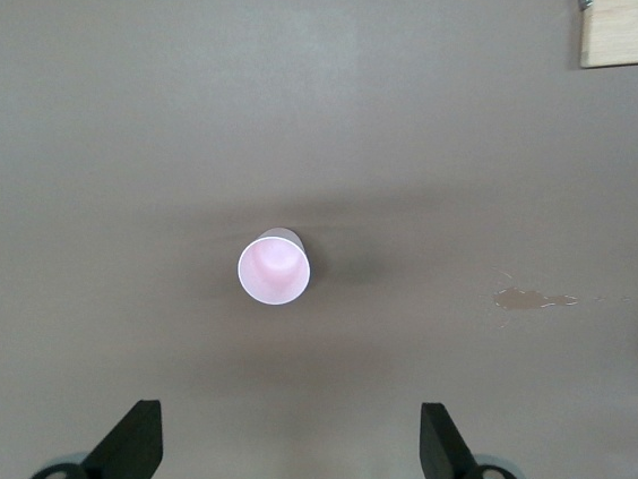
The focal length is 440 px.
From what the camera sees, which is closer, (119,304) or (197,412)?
(119,304)

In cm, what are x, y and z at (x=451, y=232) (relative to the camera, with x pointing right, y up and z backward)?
(16.5, 0.8, -54.3)

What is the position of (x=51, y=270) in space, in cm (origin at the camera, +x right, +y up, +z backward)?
(-33.5, -3.8, -54.7)

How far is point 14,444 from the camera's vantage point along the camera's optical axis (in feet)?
2.018

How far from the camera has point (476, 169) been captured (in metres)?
0.522

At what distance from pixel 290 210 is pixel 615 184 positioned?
398 millimetres

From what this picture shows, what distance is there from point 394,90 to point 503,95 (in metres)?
0.126

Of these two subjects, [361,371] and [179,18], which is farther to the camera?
[361,371]

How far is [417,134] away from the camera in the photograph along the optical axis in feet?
1.672

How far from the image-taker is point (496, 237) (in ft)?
1.789

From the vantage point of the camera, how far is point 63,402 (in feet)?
1.962

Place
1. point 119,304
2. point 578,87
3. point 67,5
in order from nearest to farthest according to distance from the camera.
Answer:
point 67,5 < point 578,87 < point 119,304

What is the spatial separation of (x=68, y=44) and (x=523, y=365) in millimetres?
683

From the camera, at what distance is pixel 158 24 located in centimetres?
47.4

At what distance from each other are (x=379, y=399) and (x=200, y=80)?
18.40 inches

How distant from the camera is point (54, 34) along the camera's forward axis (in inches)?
18.68

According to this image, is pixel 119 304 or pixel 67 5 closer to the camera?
pixel 67 5

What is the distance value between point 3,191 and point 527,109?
62.3 centimetres

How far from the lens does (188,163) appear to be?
1.690ft

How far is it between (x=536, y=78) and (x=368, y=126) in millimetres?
197

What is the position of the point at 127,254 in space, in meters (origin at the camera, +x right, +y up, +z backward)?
(-0.238, -0.018, -0.543)

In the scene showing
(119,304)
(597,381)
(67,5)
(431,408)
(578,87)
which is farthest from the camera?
(597,381)

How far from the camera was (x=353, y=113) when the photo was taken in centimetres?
50.3
